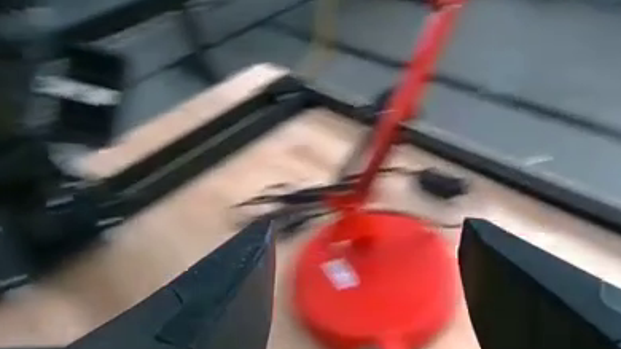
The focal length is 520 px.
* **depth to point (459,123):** 2075 millimetres
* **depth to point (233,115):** 723 millimetres
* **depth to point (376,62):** 2583 millimetres
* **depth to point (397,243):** 465 millimetres
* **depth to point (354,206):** 422 millimetres
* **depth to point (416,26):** 2840 millimetres
